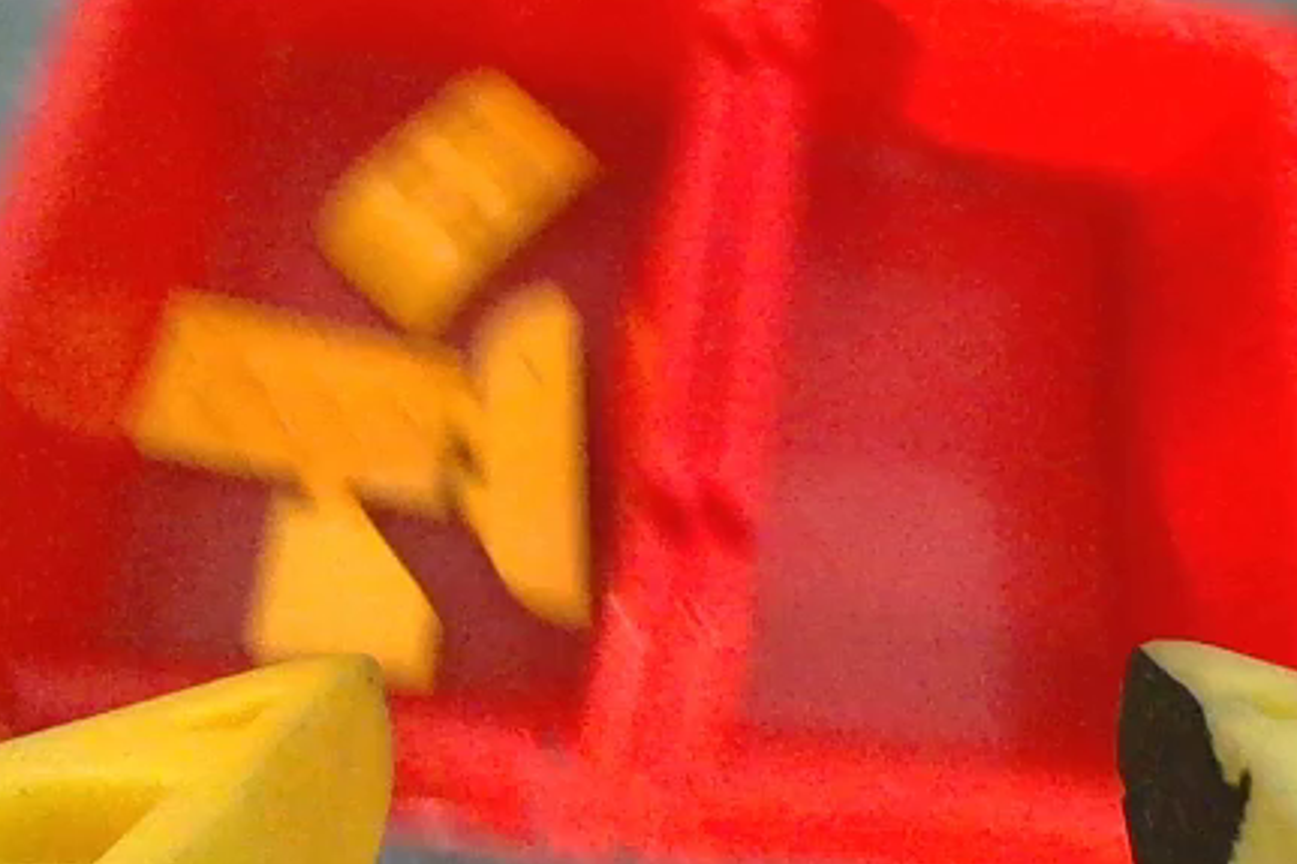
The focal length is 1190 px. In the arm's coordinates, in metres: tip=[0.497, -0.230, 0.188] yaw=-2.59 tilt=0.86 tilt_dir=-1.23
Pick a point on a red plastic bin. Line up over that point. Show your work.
Red plastic bin: at (1051, 314)
Where the gripper would land: (598, 734)
Gap right in the picture ≈ 0.117 m
Gap up in the picture ≈ 0.099 m
Picture right, in the arm's axes = (cos(yaw), sin(yaw)) = (cos(-2.59), sin(-2.59)) = (-0.852, -0.524)
Picture up, in the arm's axes = (-sin(yaw), cos(yaw)) = (0.524, -0.852)
Move = gap right × picture right + gap up × picture up = 0.117 × (-0.852, -0.524) + 0.099 × (0.524, -0.852) = (-0.048, -0.146) m
Goal = tip + move = (0.497, -0.230) + (-0.048, -0.146) = (0.449, -0.376) m
Distance to move = √((-0.048)² + (-0.146)²) = 0.154 m
Lined up before the move (within 0.02 m)? 0.154 ≥ 0.02, so no
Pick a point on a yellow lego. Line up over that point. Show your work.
Yellow lego: at (476, 176)
Where the gripper would land: (598, 734)
Gap right in the picture ≈ -0.028 m
Gap up in the picture ≈ 0.116 m
Picture right, in the arm's axes = (cos(yaw), sin(yaw)) = (cos(-2.59), sin(-2.59)) = (-0.852, -0.524)
Picture up, in the arm's axes = (-sin(yaw), cos(yaw)) = (0.524, -0.852)
Move = gap right × picture right + gap up × picture up = -0.028 × (-0.852, -0.524) + 0.116 × (0.524, -0.852) = (0.085, -0.084) m
Goal = tip + move = (0.497, -0.230) + (0.085, -0.084) = (0.582, -0.314) m
Distance to move = √(0.085² + (-0.084)²) = 0.120 m
Lined up before the move (within 0.02 m)? 0.120 ≥ 0.02, so no
